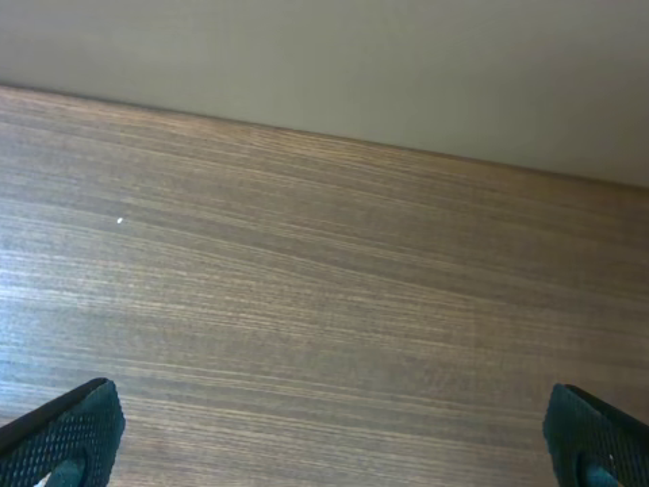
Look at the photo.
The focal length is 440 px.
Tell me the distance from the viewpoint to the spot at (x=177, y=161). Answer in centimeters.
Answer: 37.3 cm
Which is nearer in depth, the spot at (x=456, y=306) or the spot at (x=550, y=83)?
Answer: the spot at (x=550, y=83)
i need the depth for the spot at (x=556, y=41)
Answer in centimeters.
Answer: 27.5 cm
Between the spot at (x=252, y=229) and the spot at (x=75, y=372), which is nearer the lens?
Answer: the spot at (x=75, y=372)
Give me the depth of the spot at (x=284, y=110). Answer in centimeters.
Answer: 37.4 cm
